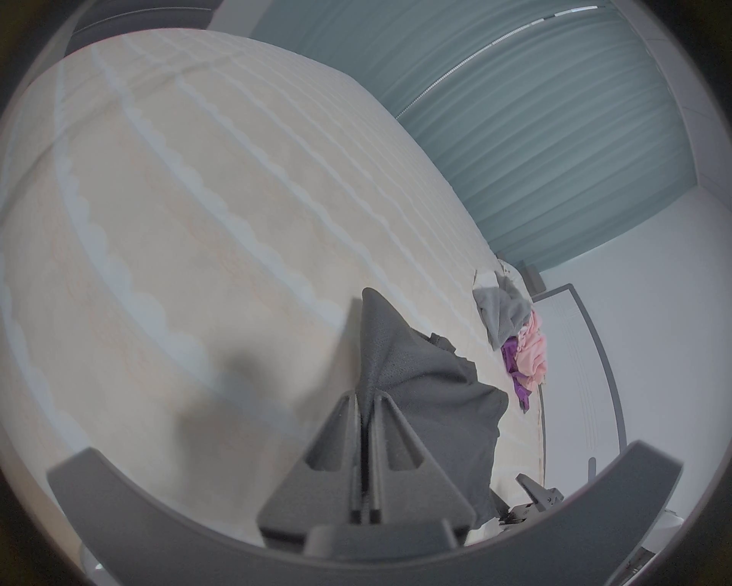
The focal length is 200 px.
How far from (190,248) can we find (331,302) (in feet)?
0.335

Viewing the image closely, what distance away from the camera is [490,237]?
1433mm

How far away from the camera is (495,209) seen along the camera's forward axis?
127.0 centimetres

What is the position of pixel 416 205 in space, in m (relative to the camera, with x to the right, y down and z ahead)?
(0.102, -0.177, 0.373)

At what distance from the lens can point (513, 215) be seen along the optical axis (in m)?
1.234

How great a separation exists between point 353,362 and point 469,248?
1.942 ft

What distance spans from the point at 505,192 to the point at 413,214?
1370 millimetres

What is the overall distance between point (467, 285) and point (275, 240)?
16.01 inches

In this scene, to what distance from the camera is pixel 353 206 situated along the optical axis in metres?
0.218

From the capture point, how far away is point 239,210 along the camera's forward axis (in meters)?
0.121

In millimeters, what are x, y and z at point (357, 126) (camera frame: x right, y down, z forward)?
(-17, -372, 359)

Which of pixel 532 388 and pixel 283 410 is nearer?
pixel 283 410

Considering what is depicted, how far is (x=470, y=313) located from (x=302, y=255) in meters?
0.337

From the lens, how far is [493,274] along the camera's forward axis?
19.04 inches

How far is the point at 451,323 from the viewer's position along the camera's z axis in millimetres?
282

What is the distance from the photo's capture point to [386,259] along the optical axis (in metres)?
0.222

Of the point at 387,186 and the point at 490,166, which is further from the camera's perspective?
the point at 490,166

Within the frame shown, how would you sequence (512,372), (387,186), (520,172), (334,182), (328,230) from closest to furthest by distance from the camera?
(328,230)
(334,182)
(387,186)
(512,372)
(520,172)

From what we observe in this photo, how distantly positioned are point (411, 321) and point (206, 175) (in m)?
0.230

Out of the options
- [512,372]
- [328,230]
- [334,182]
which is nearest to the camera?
[328,230]

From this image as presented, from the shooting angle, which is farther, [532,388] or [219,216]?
[532,388]

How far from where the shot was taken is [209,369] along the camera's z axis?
8.0 cm

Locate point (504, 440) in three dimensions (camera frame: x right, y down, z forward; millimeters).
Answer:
(290, 308, 299)
